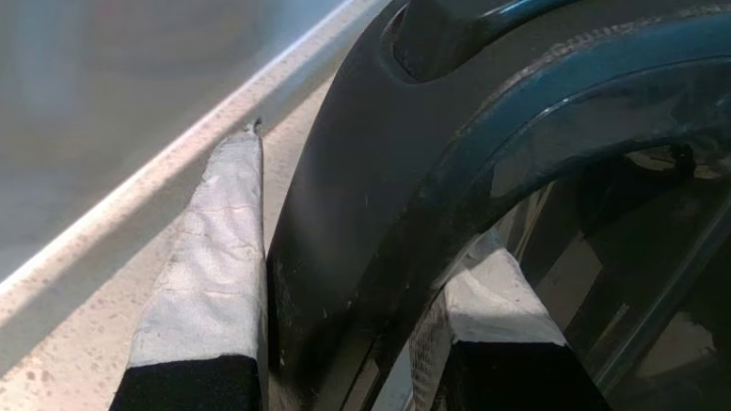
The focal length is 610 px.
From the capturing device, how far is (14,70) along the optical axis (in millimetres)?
215

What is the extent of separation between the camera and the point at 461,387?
80 mm

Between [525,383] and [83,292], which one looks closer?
[525,383]

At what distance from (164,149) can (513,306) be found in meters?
0.291

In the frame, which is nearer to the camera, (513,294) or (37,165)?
(513,294)

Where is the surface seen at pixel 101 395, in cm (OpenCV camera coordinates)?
(-13.4, 9.7, 29.6)

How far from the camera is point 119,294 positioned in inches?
13.00

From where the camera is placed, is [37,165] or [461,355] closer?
[461,355]

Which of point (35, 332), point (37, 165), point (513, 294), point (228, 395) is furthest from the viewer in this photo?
point (35, 332)

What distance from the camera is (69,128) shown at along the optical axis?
10.23 inches

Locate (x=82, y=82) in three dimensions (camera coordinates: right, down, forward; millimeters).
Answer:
(-125, -55, 254)

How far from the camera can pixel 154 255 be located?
1.145ft

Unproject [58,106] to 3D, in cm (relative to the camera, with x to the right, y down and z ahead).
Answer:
(-13.3, -4.3, 24.8)

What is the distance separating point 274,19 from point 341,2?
9.5 cm

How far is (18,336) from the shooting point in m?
0.284

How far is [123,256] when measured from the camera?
33.5 cm

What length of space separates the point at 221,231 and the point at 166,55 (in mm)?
229

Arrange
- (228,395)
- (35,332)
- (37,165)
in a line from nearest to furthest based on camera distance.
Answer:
(228,395) → (37,165) → (35,332)

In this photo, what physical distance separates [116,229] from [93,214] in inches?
0.55

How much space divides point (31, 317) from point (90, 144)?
3.63 inches

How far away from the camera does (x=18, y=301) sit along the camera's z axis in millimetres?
274

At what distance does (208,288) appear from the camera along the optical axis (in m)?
0.090
